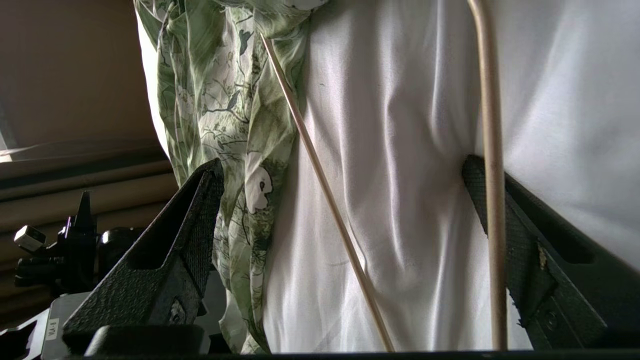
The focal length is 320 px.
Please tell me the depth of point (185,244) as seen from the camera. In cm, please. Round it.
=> 8 cm
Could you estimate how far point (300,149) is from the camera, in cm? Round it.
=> 19 cm
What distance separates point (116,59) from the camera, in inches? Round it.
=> 52 in
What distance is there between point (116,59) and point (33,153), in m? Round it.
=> 0.49 m
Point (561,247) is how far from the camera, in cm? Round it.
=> 7 cm
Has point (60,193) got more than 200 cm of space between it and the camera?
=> no
